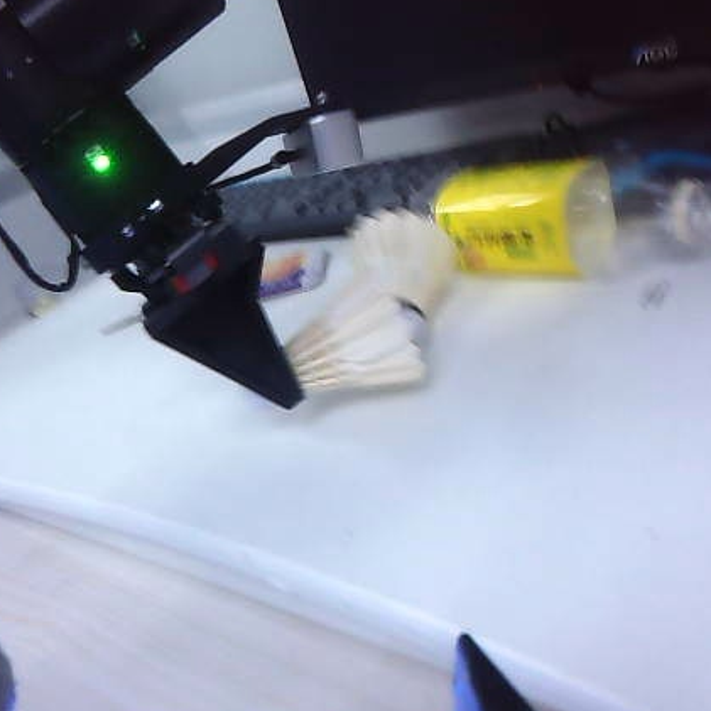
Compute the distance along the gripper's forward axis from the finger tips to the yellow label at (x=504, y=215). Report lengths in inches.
It's 13.6 in.
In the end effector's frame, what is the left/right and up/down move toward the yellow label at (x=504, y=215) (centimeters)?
It's 11.1 cm to the right and 7.9 cm down.
